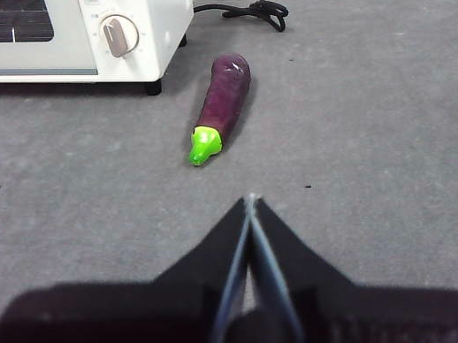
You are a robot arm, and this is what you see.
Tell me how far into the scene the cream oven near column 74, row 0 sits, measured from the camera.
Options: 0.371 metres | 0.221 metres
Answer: 0.371 metres
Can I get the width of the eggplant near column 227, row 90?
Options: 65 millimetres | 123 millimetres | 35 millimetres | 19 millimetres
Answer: 35 millimetres
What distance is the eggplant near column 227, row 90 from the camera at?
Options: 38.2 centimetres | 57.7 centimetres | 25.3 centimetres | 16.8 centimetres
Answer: 38.2 centimetres
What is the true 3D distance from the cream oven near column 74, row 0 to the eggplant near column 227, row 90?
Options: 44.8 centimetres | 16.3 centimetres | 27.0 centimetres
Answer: 16.3 centimetres
